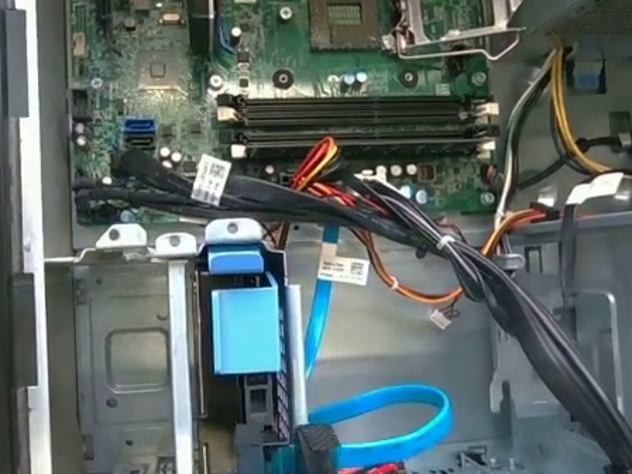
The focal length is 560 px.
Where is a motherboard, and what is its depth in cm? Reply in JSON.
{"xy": [237, 17], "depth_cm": 32.1}
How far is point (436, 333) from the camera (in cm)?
33.9
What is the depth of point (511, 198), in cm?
32.1
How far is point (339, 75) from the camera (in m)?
0.325
